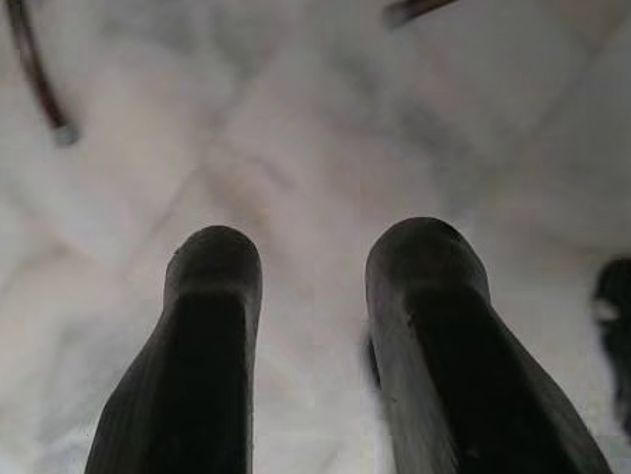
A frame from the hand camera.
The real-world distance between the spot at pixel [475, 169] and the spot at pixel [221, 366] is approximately 56.2 cm.
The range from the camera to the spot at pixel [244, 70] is 60.6 cm.
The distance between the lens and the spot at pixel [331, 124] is 60.2 cm.
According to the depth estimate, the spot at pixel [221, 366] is 6.5 cm from the camera.
